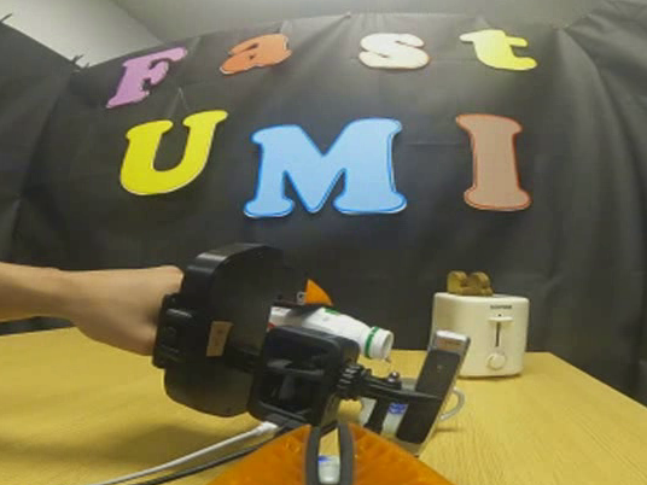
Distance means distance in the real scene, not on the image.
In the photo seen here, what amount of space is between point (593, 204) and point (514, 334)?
521 mm

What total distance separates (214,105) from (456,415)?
97.8 centimetres

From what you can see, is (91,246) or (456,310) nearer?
(456,310)

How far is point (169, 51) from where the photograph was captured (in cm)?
98.9

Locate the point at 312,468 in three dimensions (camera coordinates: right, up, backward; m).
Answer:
(-0.003, -0.076, -0.090)

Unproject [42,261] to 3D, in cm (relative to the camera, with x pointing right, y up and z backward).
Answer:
(-76.5, -1.3, -77.6)

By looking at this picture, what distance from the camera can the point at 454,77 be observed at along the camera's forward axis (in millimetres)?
818

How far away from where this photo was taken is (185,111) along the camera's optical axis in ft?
3.037

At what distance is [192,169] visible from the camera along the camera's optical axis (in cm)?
89.1

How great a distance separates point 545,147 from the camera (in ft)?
2.485

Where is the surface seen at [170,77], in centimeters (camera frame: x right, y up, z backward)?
(-45.9, 62.5, -95.9)

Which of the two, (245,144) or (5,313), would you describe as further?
(245,144)

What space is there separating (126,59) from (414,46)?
0.944m

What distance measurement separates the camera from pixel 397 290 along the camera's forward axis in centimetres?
76.1

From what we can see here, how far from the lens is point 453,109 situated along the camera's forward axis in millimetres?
804

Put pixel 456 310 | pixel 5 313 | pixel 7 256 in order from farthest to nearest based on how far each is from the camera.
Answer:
1. pixel 7 256
2. pixel 456 310
3. pixel 5 313

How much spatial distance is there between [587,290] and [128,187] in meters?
1.233

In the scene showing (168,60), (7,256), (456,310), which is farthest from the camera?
(168,60)

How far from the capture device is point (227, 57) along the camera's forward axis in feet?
3.085

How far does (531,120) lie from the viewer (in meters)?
0.772

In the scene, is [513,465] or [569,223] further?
[569,223]

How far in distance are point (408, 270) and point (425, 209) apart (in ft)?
0.521

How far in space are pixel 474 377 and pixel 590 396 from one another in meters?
0.213
